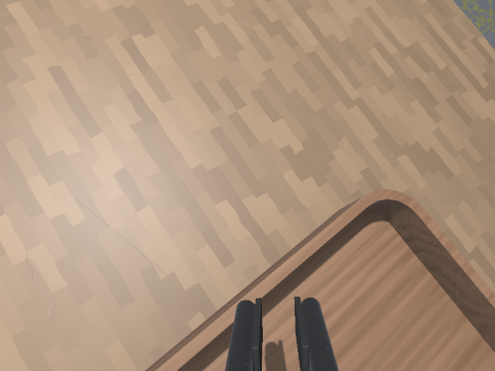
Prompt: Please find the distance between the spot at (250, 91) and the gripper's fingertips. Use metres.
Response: The straight-line distance between the gripper tips and the spot at (250, 91) is 0.192 m.

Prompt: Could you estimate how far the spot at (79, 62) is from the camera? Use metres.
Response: The depth at the spot at (79, 62) is 0.262 m.

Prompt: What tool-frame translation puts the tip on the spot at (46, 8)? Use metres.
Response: Relative to the jaws and in their own frame, the spot at (46, 8) is 0.177 m to the left, 0.169 m up and 0.152 m forward.

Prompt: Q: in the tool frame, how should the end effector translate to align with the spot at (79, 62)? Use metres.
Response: The horizontal and vertical correction to target the spot at (79, 62) is 0.147 m to the left and 0.125 m up.

